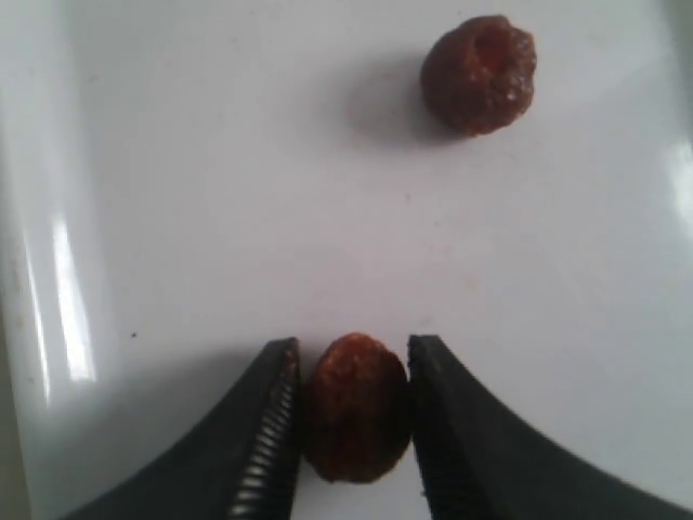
In this picture, how far from the camera is point [474, 255]? Tell me briefly.
=> Roughly 135mm from the viewpoint.
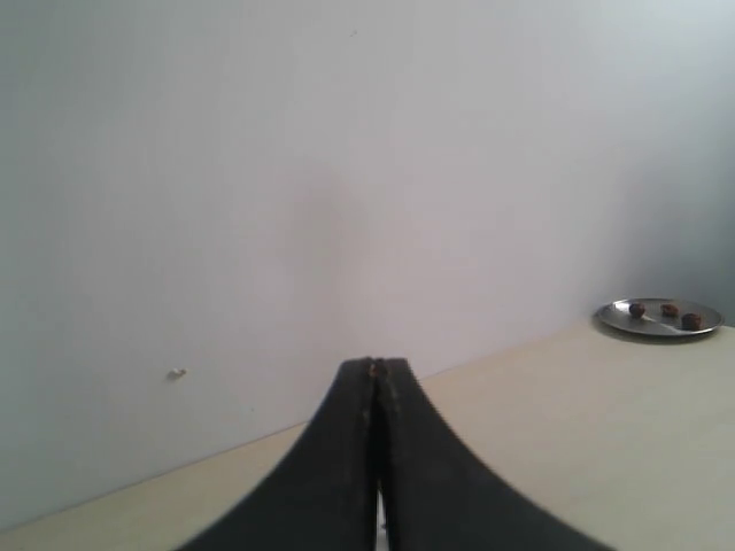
In this picture, how far from the camera is point [180, 496]? Tell me briefly.
=> Roughly 664mm from the viewpoint.
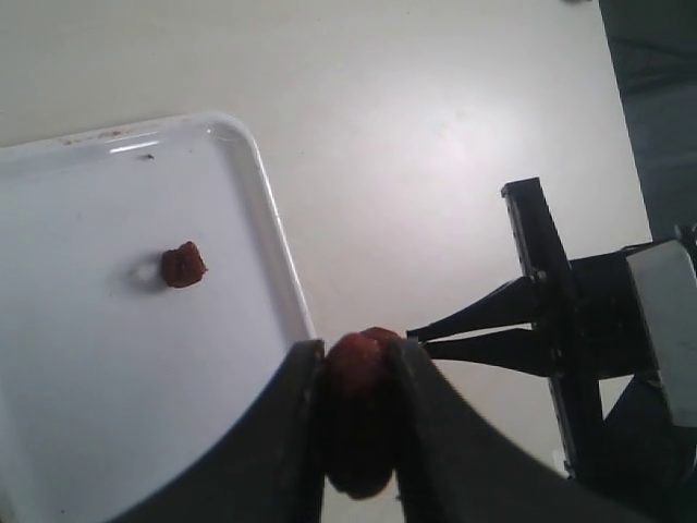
In this picture, how far from the camera is point [57, 86]? Tell me briefly.
=> Roughly 287mm from the viewpoint.
